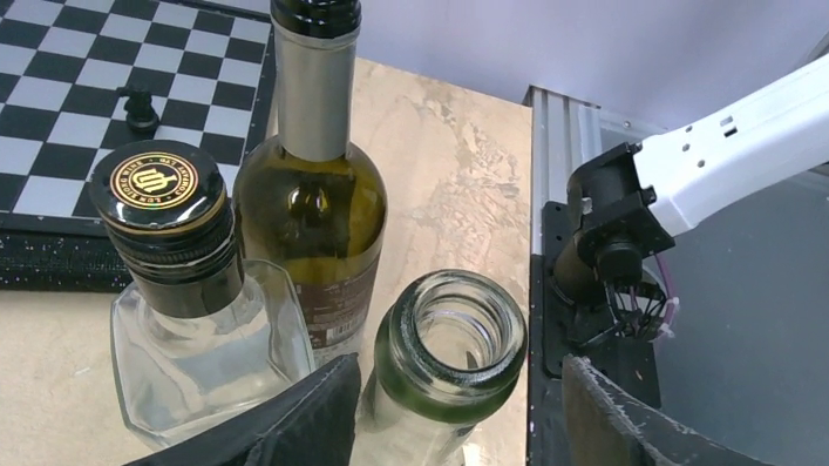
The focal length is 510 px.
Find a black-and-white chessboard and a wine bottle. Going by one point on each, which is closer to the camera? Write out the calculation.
Black-and-white chessboard: at (70, 49), depth: about 45.2 cm
Wine bottle: at (308, 198), depth: about 21.8 cm
Depths: 21.8 < 45.2
Closer to the camera: wine bottle
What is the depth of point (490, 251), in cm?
49.9
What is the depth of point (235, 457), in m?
0.078
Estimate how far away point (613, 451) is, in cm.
9.1
